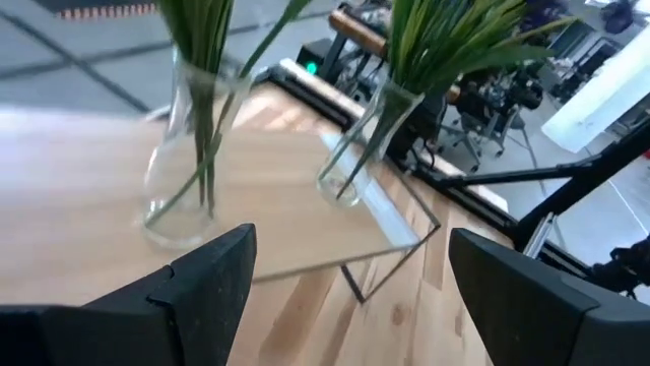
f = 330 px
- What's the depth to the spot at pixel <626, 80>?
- approximately 3612mm
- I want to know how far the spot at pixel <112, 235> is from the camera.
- approximately 233mm
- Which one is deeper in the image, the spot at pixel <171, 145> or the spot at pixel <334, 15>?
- the spot at pixel <334, 15>
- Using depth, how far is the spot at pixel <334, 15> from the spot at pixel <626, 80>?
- approximately 3810mm
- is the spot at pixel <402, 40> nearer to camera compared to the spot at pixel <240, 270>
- no
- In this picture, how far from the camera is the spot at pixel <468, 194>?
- approximately 841mm
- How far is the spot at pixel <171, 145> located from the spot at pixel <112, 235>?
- approximately 83mm
